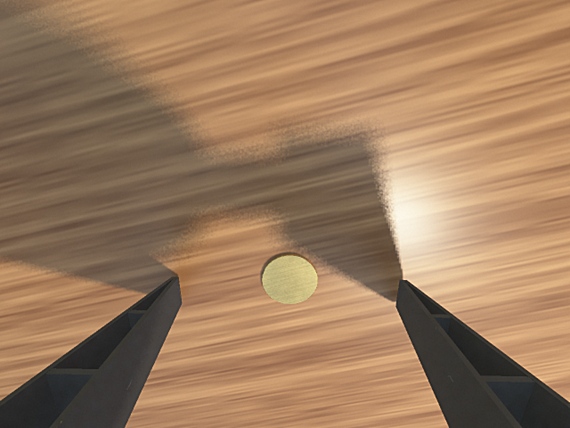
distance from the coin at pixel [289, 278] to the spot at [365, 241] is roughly 3.6 cm
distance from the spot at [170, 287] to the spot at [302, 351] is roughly 7.0 cm
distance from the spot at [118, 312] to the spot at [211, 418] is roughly 7.7 cm
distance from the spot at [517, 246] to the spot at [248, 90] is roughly 12.5 cm
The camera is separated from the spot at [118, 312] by 14.0 cm.
